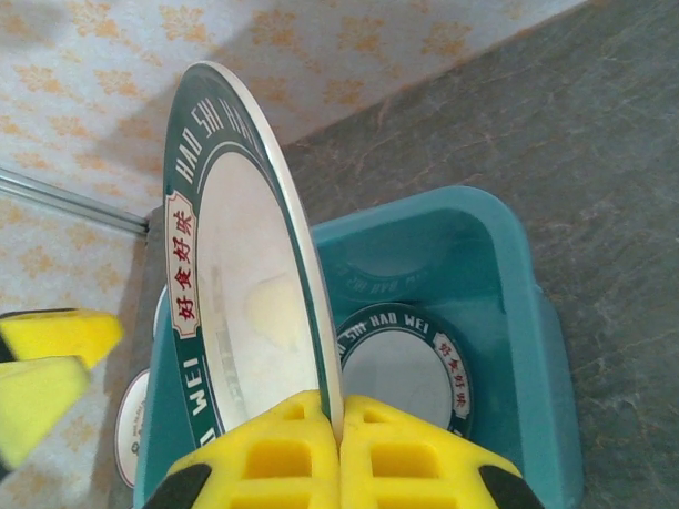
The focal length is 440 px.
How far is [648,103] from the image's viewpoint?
36.3 centimetres

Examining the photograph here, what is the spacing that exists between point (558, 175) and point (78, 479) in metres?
0.871

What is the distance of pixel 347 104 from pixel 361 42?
0.103 meters

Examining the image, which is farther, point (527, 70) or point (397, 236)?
point (527, 70)

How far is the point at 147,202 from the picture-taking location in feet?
2.772

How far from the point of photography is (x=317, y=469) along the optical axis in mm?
63

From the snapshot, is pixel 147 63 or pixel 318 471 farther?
pixel 147 63

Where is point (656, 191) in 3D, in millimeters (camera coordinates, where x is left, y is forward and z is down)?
(-255, 342, -51)

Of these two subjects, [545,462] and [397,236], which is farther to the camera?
[397,236]

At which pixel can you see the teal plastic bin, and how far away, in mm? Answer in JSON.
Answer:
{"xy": [517, 313], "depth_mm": 209}

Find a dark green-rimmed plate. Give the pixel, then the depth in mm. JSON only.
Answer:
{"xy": [241, 281], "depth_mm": 179}

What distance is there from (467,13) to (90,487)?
3.034ft

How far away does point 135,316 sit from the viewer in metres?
0.871

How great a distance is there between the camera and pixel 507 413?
36.5 centimetres

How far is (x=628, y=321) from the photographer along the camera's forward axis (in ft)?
1.088

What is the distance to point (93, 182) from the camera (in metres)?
0.771

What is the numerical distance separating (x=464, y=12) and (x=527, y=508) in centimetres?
49.0

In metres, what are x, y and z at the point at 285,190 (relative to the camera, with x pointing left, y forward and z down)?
(0.010, 0.085, -0.013)

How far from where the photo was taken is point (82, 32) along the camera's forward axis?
0.467 m
